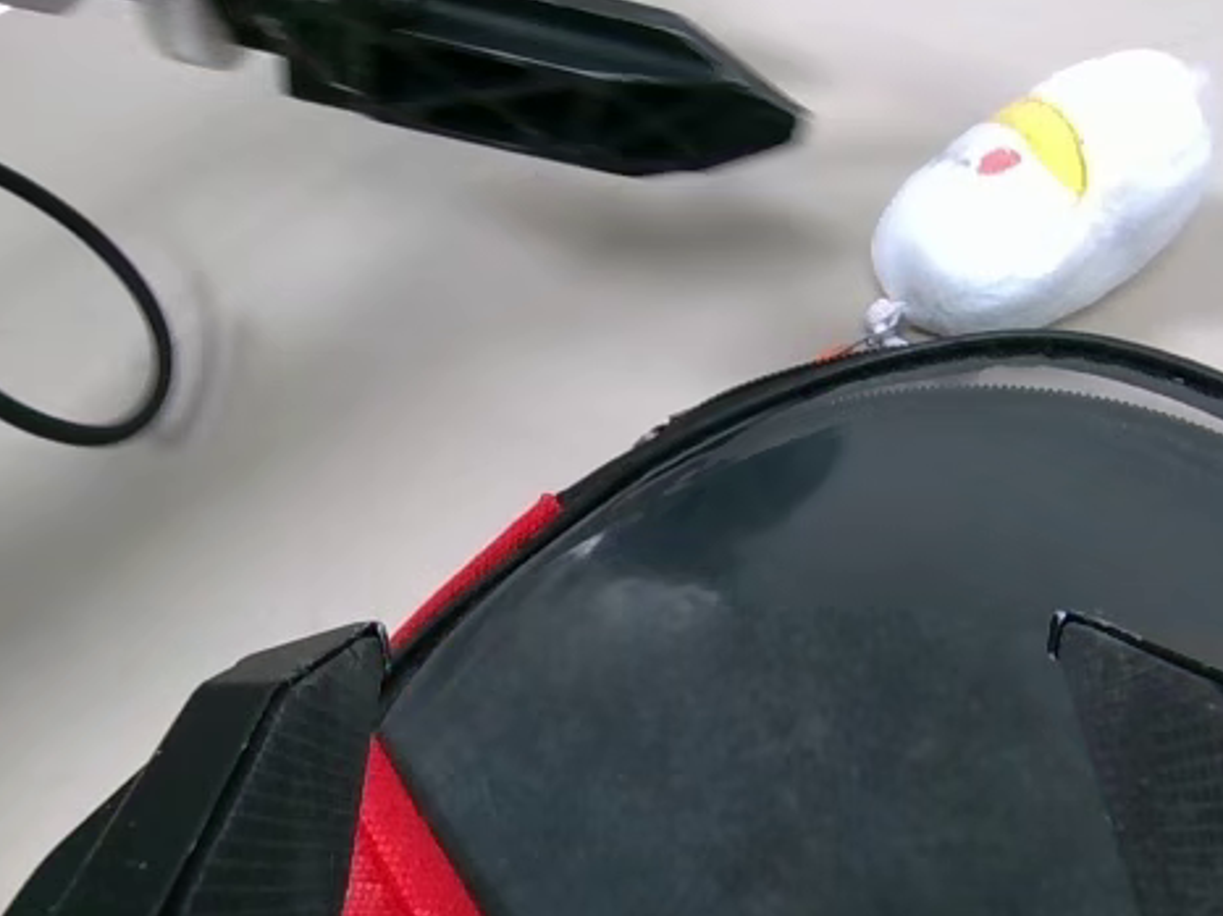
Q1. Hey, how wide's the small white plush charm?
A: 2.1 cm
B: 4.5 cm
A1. B: 4.5 cm

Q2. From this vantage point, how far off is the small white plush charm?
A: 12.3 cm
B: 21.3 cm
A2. B: 21.3 cm

